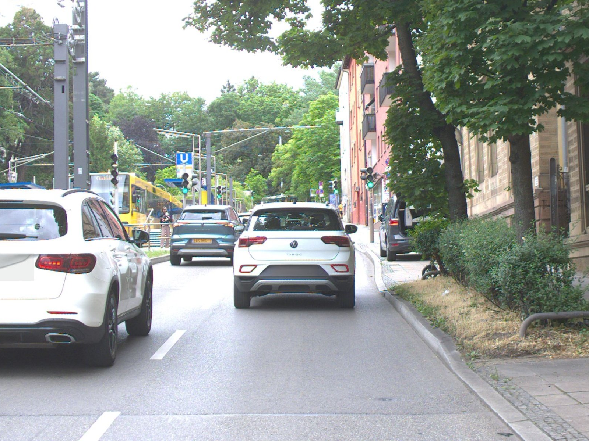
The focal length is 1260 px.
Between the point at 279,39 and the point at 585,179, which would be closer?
the point at 279,39

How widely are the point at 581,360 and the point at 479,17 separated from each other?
129 inches

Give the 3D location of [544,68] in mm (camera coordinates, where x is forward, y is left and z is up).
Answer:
(11237, -2228, 1350)

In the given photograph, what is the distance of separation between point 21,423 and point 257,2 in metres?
9.85

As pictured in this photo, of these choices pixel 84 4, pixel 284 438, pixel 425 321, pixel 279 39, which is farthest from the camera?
pixel 84 4

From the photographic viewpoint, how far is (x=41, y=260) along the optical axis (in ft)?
33.5

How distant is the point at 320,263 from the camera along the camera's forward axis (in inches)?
677

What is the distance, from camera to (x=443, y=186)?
2028cm

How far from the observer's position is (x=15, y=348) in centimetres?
1016

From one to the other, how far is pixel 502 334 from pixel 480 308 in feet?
9.47

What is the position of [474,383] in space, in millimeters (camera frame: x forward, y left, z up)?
(10622, -1515, -1367)

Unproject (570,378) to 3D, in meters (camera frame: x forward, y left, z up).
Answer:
(10.50, -2.30, -1.31)

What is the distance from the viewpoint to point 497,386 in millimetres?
10423

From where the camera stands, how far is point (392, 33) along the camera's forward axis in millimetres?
21396

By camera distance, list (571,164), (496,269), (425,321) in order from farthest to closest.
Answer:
1. (571,164)
2. (425,321)
3. (496,269)

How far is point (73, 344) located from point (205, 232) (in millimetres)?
21019

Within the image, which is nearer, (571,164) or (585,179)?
(585,179)

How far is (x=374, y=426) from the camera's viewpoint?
8.80 meters

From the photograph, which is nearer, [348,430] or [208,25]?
[348,430]

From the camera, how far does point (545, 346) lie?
11.6m

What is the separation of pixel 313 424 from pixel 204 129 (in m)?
49.2

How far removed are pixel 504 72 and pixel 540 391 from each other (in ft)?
14.5

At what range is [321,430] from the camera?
852cm
